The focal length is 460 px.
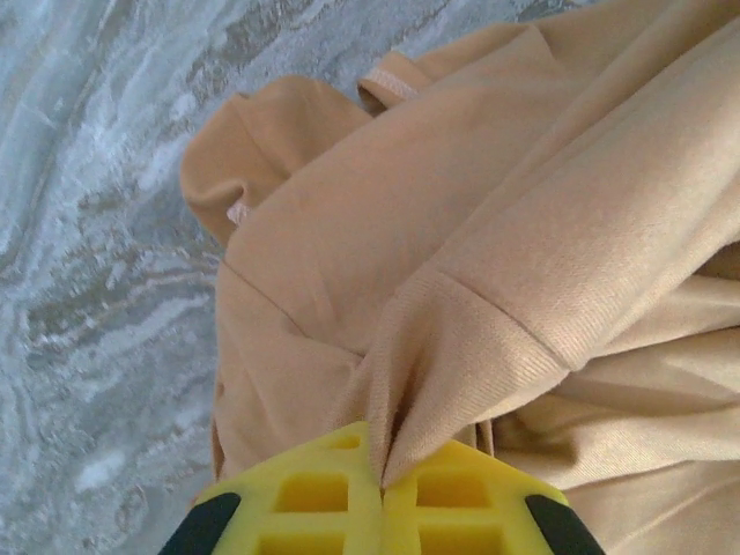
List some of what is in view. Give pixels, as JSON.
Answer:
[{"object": "t-shirt", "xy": [486, 231]}]

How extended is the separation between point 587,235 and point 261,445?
0.339ft

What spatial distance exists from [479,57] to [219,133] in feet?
0.361

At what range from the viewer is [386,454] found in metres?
0.073

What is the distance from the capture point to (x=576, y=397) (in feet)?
0.421

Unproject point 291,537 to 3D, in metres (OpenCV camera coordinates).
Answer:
(-0.011, 0.034, 0.059)

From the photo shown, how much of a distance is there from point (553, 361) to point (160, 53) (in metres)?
0.263

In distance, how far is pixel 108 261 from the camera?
0.235m

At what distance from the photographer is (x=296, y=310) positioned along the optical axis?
13.0cm

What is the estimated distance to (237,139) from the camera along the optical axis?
18.1 centimetres

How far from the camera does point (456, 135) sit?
0.478ft

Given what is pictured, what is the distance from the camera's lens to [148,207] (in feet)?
0.762

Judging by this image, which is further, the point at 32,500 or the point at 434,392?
the point at 32,500

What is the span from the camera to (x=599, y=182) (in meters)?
0.079

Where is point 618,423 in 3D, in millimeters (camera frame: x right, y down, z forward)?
(65, 39, 121)

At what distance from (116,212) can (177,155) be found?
4.6 centimetres

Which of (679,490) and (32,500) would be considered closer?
(679,490)

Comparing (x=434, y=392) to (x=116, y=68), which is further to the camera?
(x=116, y=68)
